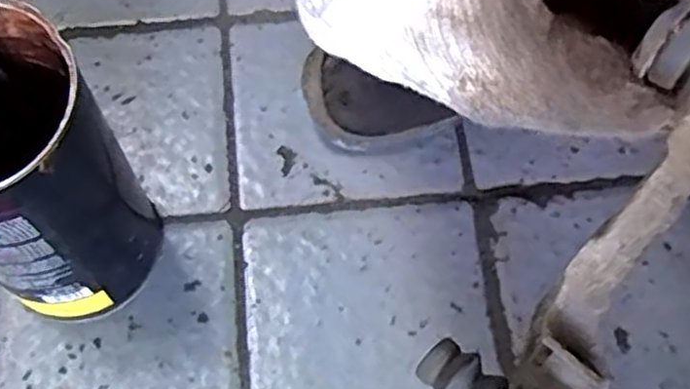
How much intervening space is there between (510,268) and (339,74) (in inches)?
6.33

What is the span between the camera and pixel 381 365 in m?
0.442

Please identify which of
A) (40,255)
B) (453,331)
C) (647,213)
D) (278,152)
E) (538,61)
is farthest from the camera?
(278,152)

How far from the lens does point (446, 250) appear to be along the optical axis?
0.474 metres

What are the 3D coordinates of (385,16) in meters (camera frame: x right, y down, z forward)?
(0.010, -0.044, 0.184)

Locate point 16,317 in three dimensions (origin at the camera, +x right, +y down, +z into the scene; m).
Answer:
(-0.200, 0.075, 0.442)

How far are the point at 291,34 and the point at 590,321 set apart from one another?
321 millimetres

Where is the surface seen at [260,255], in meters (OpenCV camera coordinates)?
(-0.053, 0.038, 0.465)

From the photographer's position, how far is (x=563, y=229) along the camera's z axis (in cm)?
48.1

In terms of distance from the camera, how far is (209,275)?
0.461 metres

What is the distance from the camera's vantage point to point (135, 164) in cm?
48.4

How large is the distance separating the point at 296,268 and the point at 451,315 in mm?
98

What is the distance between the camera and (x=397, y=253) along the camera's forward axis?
47.2cm

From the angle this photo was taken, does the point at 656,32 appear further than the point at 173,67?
No

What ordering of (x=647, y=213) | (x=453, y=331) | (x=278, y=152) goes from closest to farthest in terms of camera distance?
(x=647, y=213), (x=453, y=331), (x=278, y=152)

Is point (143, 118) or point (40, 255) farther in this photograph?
point (143, 118)

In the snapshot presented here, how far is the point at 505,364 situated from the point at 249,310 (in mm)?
153

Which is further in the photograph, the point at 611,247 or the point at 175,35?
the point at 175,35

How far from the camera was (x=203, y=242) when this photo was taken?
47.0cm

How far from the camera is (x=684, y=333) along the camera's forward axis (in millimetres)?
458

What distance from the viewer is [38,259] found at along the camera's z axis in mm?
350

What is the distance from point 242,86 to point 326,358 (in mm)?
199

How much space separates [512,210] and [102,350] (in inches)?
10.52
